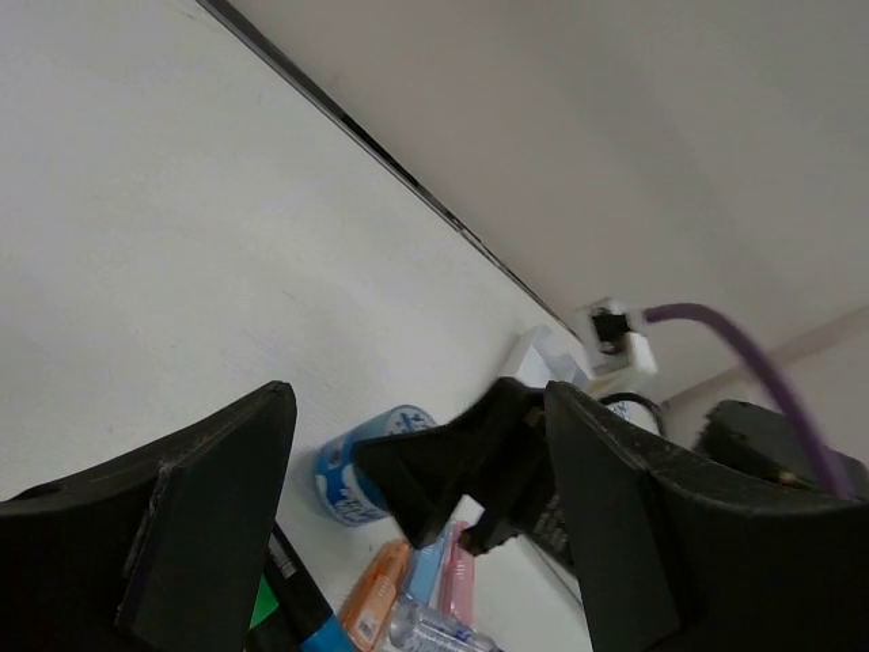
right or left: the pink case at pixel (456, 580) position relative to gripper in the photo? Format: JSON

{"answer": "right"}

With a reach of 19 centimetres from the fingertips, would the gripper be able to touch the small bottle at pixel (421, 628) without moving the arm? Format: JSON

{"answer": false}

